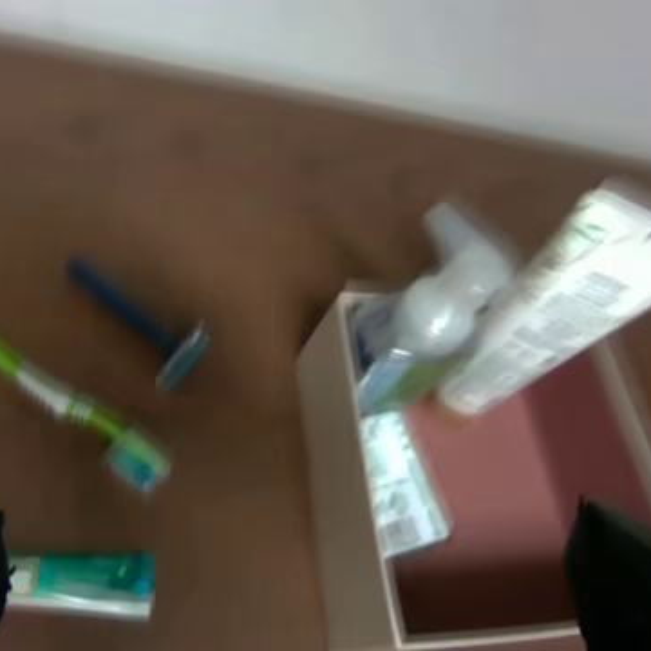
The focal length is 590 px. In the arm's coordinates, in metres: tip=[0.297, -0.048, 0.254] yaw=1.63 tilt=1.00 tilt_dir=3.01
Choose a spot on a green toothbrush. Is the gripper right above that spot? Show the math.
Green toothbrush: at (136, 460)
Where the gripper would land: (134, 621)
Error right in the image ≈ -0.010 m
Error up in the image ≈ 0.088 m
Image right, in the arm's axes = (cos(yaw), sin(yaw)) = (cos(1.63), sin(1.63)) = (-0.059, 0.998)
Image up, in the arm's axes = (-sin(yaw), cos(yaw)) = (-0.998, -0.059)
Move = error right · image right + error up · image up = -0.010 · (-0.059, 0.998) + 0.088 · (-0.998, -0.059) = (-0.087, -0.015) m
Target = tip + move = (0.297, -0.048) + (-0.087, -0.015) = (0.210, -0.063) m
Distance to move = √((-0.087)² + (-0.015)²) = 0.088 m
Lined up (within 0.02 m)? 0.088 ≥ 0.02, so no
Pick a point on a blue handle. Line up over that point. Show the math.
Blue handle: at (80, 270)
Where the gripper would land: (134, 621)
Error right in the image ≈ -0.063 m
Error up in the image ≈ 0.218 m
Image right, in the arm's axes = (cos(yaw), sin(yaw)) = (cos(1.63), sin(1.63)) = (-0.059, 0.998)
Image up, in the arm's axes = (-sin(yaw), cos(yaw)) = (-0.998, -0.059)
Move = error right · image right + error up · image up = -0.063 · (-0.059, 0.998) + 0.218 · (-0.998, -0.059) = (-0.214, -0.076) m
Target = tip + move = (0.297, -0.048) + (-0.214, -0.076) = (0.083, -0.124) m
Distance to move = √((-0.214)² + (-0.076)²) = 0.227 m
Lined up already (within 0.02 m)? 0.227 ≥ 0.02, so no
